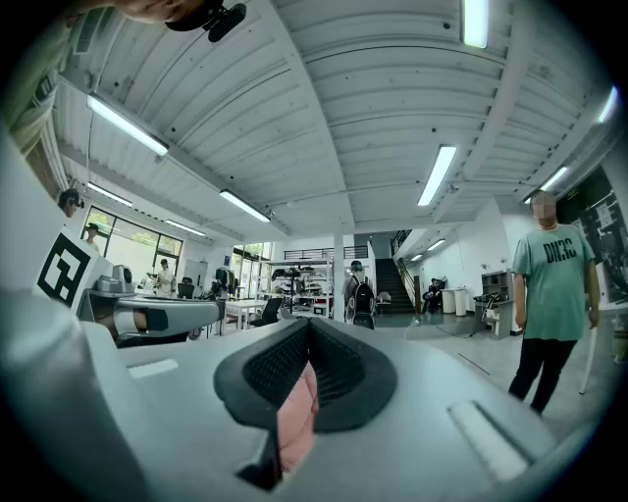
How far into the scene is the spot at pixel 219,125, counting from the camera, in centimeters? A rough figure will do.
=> 127 centimeters.
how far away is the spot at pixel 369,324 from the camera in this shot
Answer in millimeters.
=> 1734 millimeters.
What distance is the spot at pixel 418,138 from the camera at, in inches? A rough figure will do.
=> 53 inches.
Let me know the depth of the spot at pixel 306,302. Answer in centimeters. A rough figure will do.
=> 331 centimeters.
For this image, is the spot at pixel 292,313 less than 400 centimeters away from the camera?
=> Yep.
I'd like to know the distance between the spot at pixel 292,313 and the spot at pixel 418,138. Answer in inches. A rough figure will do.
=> 145 inches.
